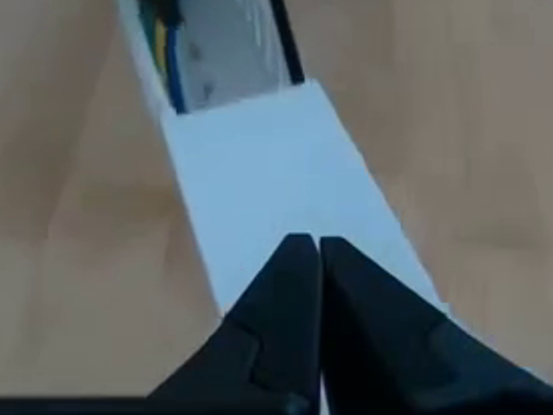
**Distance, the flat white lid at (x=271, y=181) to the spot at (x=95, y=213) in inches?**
3.5 in

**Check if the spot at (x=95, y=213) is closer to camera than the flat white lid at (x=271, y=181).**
No

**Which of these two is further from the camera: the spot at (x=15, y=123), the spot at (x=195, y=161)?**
The spot at (x=15, y=123)

